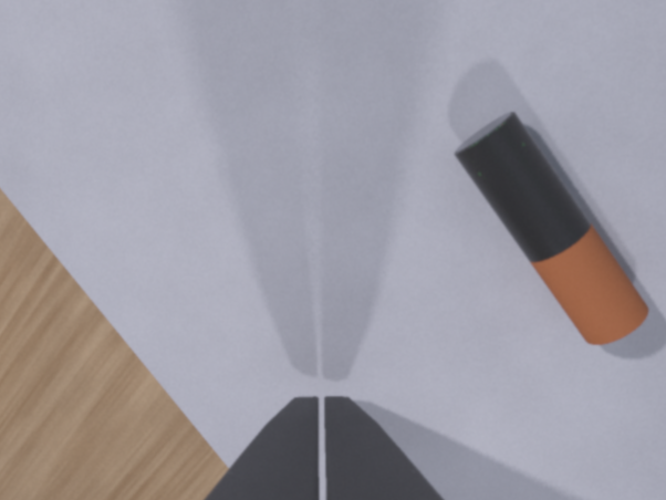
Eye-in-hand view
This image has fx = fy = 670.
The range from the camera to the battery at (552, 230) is 13.2 centimetres.
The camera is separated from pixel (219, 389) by 17.1 centimetres.
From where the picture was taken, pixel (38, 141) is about 16.0 centimetres away.
